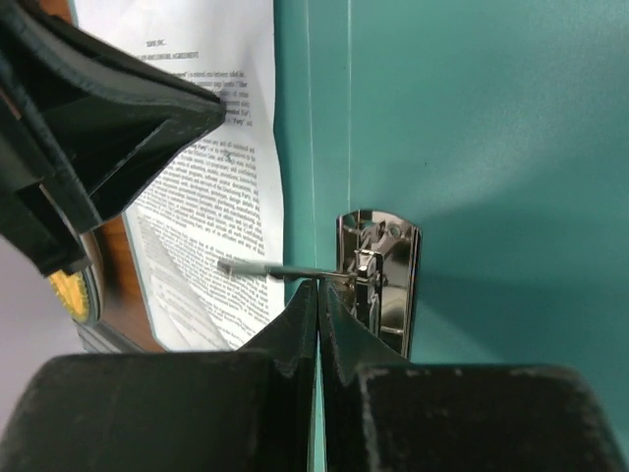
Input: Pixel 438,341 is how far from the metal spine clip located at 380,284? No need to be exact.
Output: 3 cm.
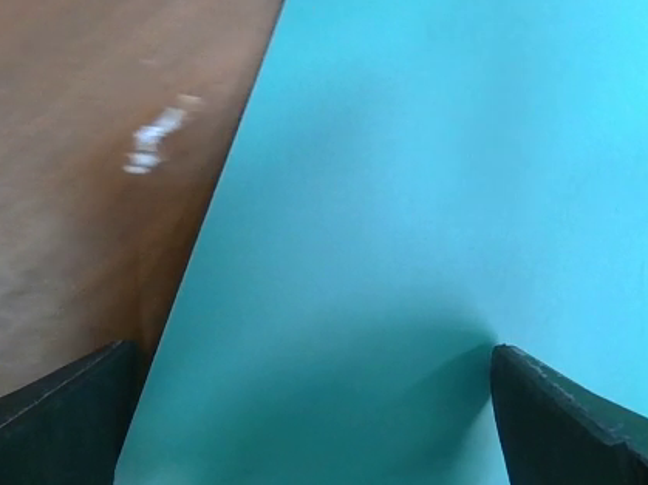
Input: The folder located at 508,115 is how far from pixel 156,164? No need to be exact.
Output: 9 cm.
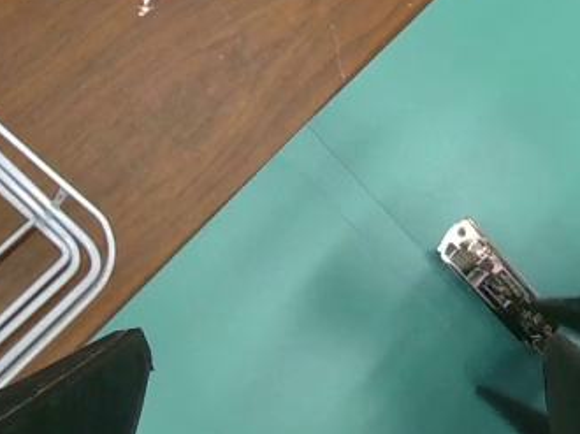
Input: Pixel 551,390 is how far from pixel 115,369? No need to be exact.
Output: 9 cm.
